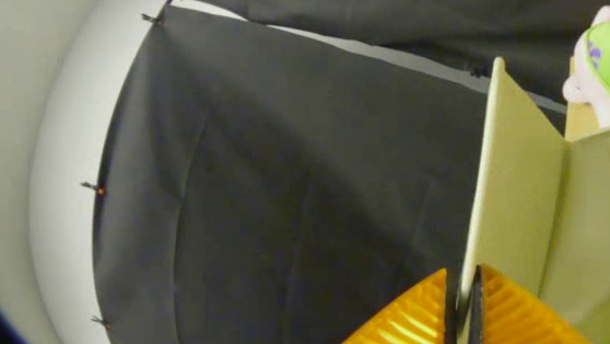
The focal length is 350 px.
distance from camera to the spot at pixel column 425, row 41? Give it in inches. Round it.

Measured from the camera, the spot at pixel column 425, row 41 is 32 inches away.

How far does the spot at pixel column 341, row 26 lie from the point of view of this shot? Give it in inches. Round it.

The spot at pixel column 341, row 26 lies at roughly 36 inches from the camera.

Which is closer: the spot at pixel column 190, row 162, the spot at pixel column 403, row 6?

Of the spot at pixel column 190, row 162 and the spot at pixel column 403, row 6, the camera is closer to the spot at pixel column 403, row 6.

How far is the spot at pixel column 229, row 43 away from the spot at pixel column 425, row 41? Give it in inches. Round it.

The spot at pixel column 229, row 43 and the spot at pixel column 425, row 41 sit about 25 inches from each other.

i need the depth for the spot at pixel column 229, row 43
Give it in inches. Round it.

The camera is separated from the spot at pixel column 229, row 43 by 42 inches.

